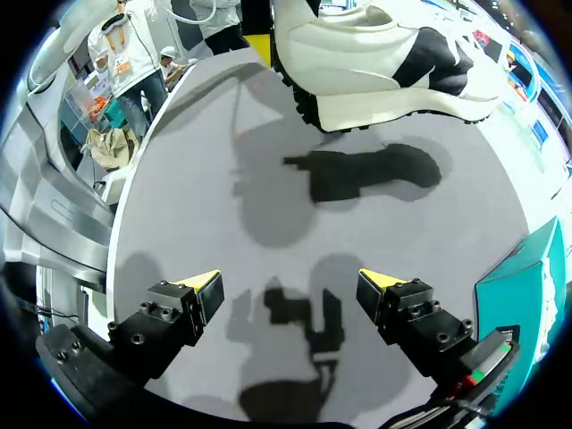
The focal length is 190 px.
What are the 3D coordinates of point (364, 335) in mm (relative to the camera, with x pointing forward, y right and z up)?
(172, 87, -153)

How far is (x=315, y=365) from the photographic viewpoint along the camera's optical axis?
0.525 feet

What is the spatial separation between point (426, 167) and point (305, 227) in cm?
24.8

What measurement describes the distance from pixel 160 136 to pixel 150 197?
0.19 metres

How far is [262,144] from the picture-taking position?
0.31 meters

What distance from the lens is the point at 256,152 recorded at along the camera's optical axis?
1.002 ft

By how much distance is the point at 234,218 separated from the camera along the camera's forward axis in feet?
0.83

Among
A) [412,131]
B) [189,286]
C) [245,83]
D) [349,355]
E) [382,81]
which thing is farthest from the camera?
[245,83]

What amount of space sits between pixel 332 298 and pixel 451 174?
31.6cm

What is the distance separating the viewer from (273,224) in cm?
24.6

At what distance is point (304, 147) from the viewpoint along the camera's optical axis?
0.30m

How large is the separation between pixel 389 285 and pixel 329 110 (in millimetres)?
131

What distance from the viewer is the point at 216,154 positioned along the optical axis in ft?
1.03

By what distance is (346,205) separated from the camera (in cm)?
25.1

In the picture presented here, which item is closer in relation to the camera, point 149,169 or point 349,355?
point 349,355

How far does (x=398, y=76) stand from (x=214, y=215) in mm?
270

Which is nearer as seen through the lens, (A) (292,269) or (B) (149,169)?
(A) (292,269)

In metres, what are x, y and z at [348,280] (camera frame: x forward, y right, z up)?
(0.206, 0.069, -0.089)

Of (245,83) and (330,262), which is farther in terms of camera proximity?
(245,83)

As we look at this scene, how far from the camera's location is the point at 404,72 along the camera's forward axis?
0.10 metres

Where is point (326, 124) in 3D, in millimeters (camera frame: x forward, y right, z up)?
(147, 31, 68)

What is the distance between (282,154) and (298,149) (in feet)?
0.09

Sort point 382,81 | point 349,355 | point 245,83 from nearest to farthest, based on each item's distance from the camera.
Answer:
point 382,81 < point 349,355 < point 245,83
